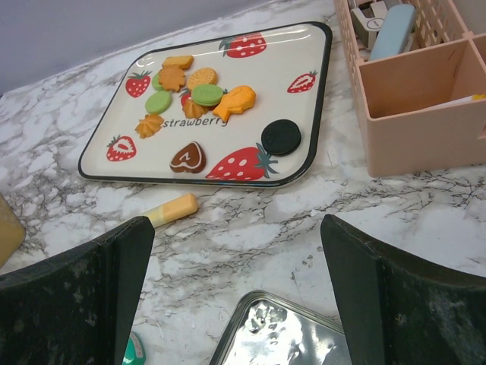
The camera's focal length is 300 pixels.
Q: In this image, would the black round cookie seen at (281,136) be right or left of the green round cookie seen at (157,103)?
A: right
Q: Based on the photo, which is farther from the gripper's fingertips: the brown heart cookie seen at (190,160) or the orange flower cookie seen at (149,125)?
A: the orange flower cookie
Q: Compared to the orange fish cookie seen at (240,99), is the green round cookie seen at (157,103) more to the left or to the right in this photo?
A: left
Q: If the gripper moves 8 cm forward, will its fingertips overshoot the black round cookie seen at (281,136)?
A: no
